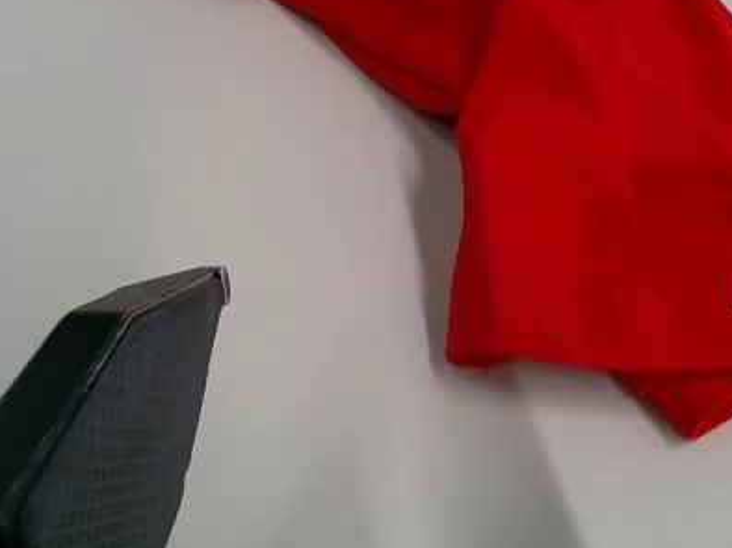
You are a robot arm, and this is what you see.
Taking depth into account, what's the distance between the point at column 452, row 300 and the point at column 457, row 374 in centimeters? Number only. 1.5
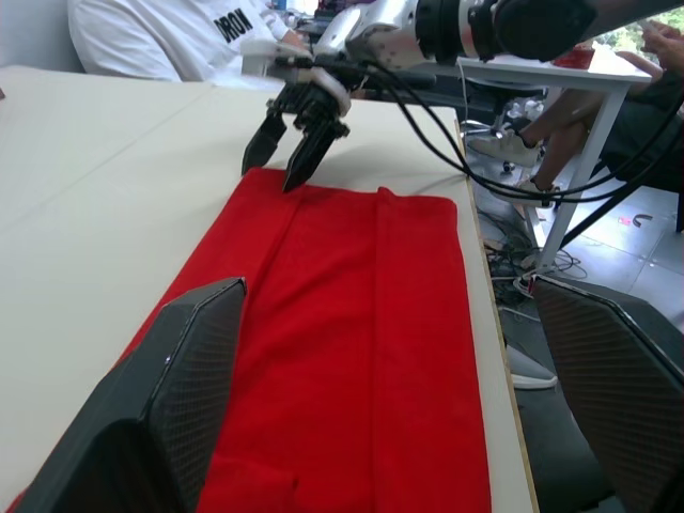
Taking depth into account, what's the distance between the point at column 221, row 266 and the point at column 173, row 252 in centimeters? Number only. 4.8
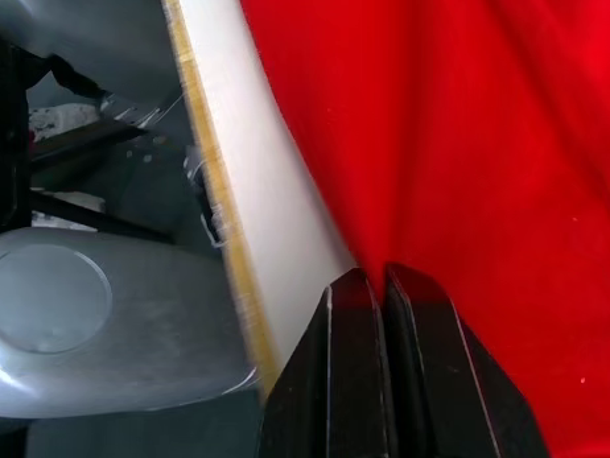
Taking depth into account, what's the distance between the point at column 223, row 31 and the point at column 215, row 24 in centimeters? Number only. 0.4
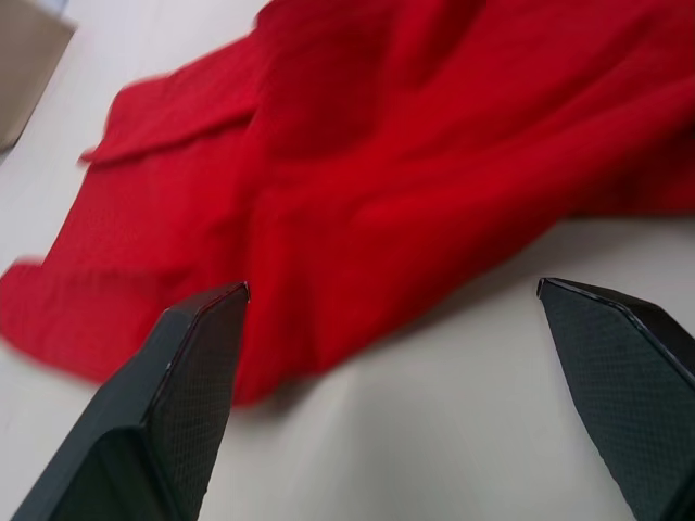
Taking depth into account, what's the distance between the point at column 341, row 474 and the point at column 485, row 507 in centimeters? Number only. 3.8
